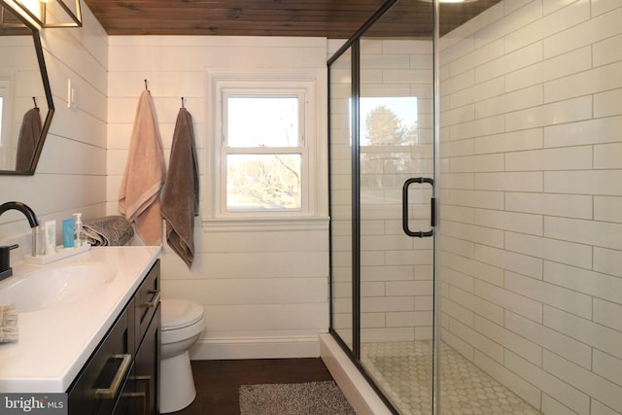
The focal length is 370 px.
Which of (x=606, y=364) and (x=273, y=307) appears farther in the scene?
(x=273, y=307)

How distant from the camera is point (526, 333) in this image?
166 cm

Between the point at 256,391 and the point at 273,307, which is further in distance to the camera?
the point at 273,307

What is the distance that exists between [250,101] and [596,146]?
193 cm

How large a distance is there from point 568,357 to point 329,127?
179 cm

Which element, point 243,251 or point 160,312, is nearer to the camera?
point 160,312

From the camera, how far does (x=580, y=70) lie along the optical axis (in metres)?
1.39

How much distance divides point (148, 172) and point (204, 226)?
1.59ft

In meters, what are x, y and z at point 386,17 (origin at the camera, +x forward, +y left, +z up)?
(1.78, -0.36, 0.91)

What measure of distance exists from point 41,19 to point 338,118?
1.58m

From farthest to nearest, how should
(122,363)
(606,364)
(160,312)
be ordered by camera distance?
1. (160,312)
2. (606,364)
3. (122,363)

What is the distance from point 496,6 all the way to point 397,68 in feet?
1.66

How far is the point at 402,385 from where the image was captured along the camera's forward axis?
5.49 feet

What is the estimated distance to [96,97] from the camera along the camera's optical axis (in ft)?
7.14

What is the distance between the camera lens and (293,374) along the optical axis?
89.9 inches

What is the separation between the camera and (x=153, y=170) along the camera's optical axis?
2291 mm

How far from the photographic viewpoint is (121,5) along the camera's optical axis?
6.63ft

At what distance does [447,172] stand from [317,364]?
153 cm

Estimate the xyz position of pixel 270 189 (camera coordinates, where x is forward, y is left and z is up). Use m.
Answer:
(2.52, 0.28, 0.13)

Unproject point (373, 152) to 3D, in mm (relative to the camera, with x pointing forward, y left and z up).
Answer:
(1954, -332, 293)

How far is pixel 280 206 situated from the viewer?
2531 mm

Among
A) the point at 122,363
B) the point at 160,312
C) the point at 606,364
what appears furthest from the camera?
the point at 160,312

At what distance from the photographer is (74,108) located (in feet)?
6.14
